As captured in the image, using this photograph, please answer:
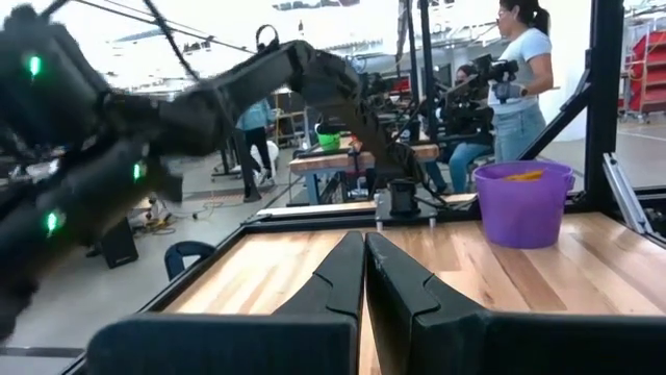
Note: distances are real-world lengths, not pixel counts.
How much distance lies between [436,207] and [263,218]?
404 mm

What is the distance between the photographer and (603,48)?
56.1 cm

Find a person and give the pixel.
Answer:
(521,61)

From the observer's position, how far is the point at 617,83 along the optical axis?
0.571 m

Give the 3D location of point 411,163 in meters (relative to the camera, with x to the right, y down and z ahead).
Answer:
(0.149, -0.053, 0.659)

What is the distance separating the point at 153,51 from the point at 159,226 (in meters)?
2.560

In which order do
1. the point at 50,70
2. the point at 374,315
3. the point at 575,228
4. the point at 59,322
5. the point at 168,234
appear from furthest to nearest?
the point at 168,234 > the point at 59,322 > the point at 575,228 > the point at 50,70 > the point at 374,315

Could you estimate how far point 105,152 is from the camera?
230mm

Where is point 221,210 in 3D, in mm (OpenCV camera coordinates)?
(-1460, 265, 4319)

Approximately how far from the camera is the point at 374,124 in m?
0.542

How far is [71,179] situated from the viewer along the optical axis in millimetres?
215

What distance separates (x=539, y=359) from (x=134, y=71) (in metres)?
5.763

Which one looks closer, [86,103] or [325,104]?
[86,103]

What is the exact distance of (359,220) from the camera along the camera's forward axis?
729mm

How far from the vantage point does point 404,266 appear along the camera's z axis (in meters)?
0.078

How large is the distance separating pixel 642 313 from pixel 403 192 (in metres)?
0.410

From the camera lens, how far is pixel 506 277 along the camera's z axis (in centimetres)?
46.5

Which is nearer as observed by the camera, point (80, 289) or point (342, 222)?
point (342, 222)
